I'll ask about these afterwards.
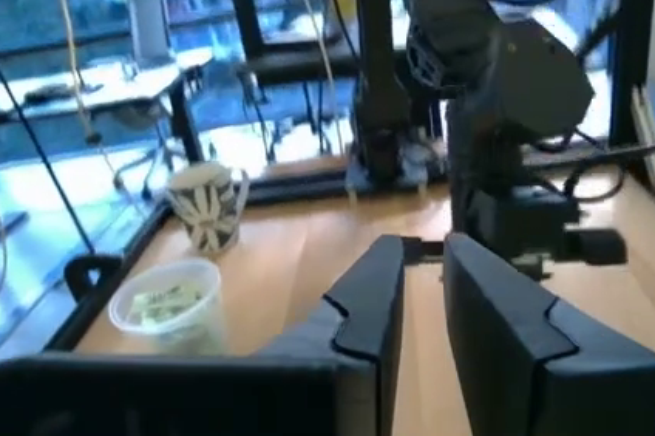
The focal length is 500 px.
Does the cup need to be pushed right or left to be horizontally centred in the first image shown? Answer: right
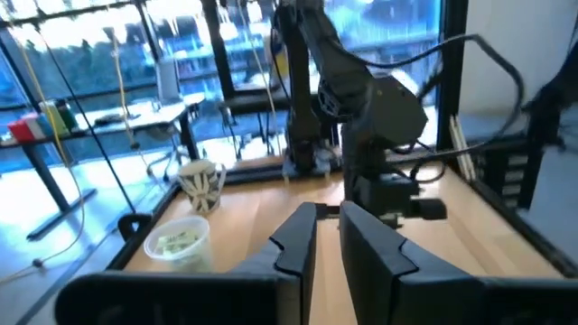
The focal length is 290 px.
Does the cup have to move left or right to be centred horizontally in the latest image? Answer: right
